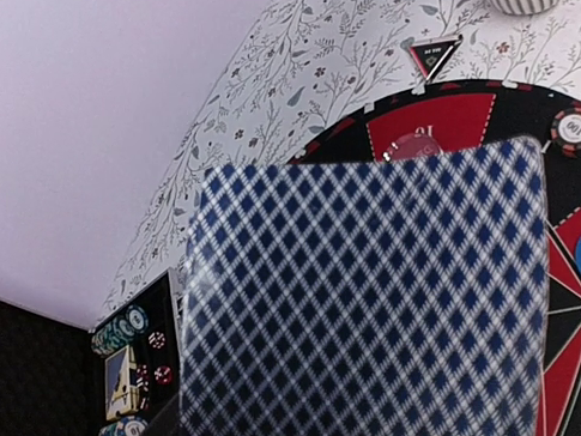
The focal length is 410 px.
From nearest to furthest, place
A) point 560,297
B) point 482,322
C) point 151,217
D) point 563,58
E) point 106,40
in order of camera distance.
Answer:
1. point 482,322
2. point 560,297
3. point 563,58
4. point 106,40
5. point 151,217

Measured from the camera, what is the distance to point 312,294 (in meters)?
0.065

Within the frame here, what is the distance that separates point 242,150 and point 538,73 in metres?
0.371

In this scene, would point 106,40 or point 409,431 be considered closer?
point 409,431

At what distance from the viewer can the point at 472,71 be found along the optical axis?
1.165 feet

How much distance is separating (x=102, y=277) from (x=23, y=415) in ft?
0.889

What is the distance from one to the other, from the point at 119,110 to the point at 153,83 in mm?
71

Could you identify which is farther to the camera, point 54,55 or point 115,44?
point 115,44

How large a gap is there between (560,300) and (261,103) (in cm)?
44.4

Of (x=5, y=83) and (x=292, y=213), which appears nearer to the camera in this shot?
(x=292, y=213)

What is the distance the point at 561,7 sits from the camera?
30.9cm

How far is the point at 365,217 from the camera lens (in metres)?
0.065

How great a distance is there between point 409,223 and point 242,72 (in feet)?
2.017

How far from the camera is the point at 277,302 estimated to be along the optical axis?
6.7 centimetres

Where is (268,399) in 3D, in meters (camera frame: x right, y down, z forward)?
(-0.004, 0.030, 0.064)

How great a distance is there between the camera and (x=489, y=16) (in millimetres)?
363

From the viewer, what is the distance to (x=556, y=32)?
12.03 inches

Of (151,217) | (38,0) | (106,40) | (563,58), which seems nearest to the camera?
(563,58)

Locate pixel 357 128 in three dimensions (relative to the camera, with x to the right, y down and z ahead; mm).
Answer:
(71, -94, 420)

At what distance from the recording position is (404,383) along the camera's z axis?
0.181 feet

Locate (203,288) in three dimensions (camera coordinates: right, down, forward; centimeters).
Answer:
(-1.6, 1.3, 7.3)

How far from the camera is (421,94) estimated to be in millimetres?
384
